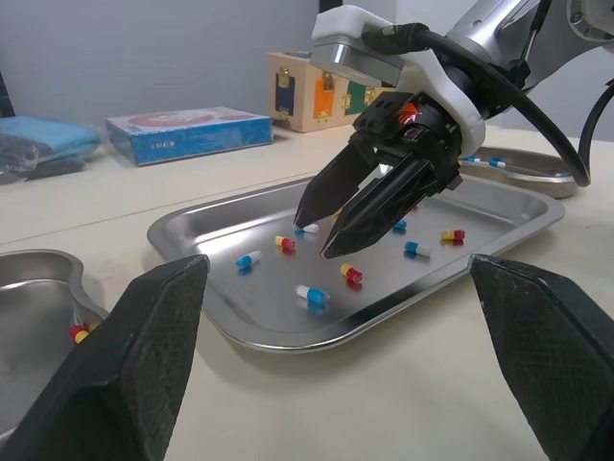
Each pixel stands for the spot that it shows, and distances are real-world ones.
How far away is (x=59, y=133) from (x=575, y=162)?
61.9 centimetres

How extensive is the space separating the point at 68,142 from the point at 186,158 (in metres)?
0.160

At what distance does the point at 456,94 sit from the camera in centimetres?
18.8

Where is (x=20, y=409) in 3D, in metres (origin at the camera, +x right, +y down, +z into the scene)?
(-0.128, 0.079, 0.167)

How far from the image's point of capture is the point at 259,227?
1.118 feet

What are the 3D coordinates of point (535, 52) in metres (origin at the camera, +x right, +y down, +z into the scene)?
(0.124, -0.098, 0.204)

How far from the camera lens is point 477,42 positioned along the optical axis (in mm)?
204

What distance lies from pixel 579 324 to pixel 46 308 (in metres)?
0.270

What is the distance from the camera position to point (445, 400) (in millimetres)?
166

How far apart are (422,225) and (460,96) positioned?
0.160m

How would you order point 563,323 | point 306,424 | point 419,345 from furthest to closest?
1. point 419,345
2. point 306,424
3. point 563,323

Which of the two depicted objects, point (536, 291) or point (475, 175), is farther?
point (475, 175)

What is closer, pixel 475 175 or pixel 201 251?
pixel 201 251

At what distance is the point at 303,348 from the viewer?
0.553ft

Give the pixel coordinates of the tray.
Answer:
(240, 318)

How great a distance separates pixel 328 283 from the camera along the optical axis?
0.830 ft

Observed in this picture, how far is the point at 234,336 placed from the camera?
179 mm

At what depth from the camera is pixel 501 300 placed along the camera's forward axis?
88 mm
